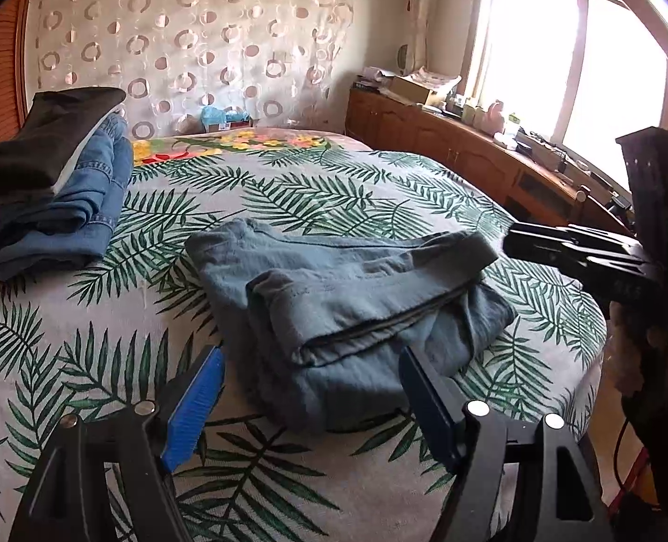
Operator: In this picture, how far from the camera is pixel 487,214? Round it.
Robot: 15 inches
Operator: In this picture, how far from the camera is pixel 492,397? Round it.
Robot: 6 inches
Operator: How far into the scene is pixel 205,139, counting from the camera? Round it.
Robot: 44 inches
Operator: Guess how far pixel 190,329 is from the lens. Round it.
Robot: 6 inches
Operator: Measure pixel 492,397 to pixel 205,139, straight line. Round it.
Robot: 54 inches
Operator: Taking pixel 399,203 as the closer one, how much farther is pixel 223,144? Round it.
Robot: 30 inches
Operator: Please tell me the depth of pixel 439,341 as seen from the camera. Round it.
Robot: 7 inches
